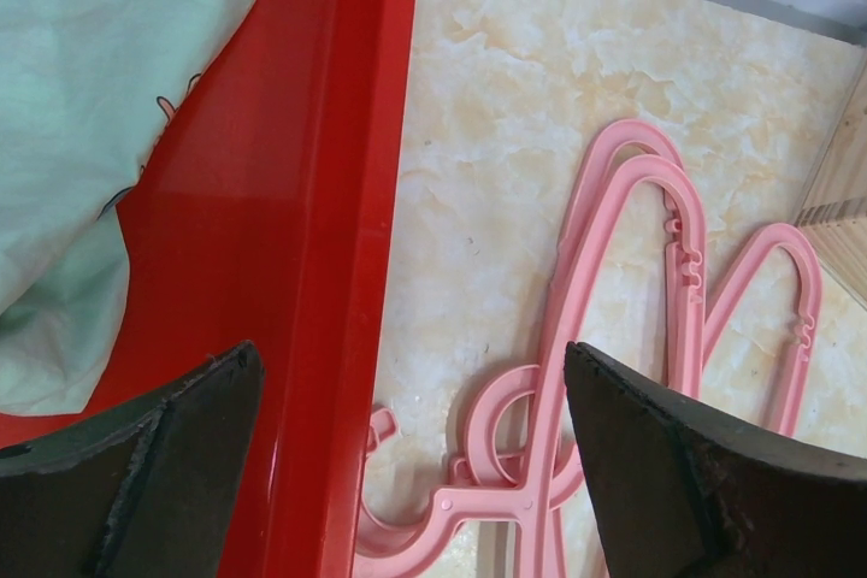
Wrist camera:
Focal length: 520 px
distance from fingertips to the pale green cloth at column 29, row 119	18.0 cm
